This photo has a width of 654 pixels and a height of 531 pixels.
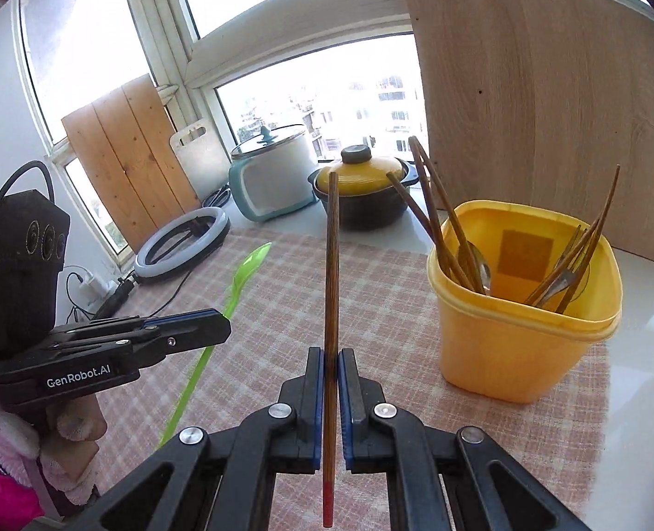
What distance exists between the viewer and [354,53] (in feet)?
1.523

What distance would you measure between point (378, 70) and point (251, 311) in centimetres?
51.3

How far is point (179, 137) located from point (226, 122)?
0.156 meters

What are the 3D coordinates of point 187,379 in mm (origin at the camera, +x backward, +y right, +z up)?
(-319, -183, -147)

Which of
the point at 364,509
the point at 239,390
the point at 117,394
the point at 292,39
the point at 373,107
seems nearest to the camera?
the point at 364,509

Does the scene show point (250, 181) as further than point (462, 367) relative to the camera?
Yes

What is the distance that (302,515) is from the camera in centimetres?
17.5

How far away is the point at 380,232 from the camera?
0.450 m

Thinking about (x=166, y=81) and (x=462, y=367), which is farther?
(x=166, y=81)

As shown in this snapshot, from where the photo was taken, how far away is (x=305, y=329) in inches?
13.35

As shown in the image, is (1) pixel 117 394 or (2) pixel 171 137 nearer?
(1) pixel 117 394

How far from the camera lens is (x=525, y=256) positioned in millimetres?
212

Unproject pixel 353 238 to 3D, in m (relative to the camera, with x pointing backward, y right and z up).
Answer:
(-0.455, 0.043, 0.043)

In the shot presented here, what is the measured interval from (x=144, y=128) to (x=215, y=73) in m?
0.232

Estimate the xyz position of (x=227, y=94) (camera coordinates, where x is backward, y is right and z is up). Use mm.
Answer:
(-686, -288, 502)

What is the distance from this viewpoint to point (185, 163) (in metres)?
0.691

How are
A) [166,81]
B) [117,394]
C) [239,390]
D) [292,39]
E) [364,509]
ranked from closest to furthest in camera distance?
[364,509]
[239,390]
[117,394]
[292,39]
[166,81]

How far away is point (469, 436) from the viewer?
0.202 feet

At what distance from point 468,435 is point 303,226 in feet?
1.581

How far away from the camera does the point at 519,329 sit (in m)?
0.135

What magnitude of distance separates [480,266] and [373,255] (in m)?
0.198

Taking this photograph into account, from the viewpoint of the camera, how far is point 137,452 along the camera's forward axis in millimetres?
241

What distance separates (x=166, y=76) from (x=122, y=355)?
85.8 centimetres
